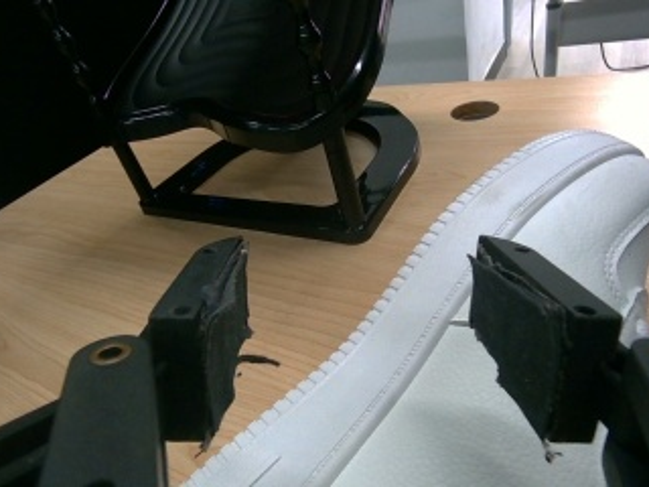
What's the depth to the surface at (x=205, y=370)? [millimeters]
73mm
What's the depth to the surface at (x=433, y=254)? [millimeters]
161mm
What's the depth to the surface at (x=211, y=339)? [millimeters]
75mm
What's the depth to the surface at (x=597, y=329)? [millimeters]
70mm
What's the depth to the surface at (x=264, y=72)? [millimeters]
335mm
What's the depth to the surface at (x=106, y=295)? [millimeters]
367mm
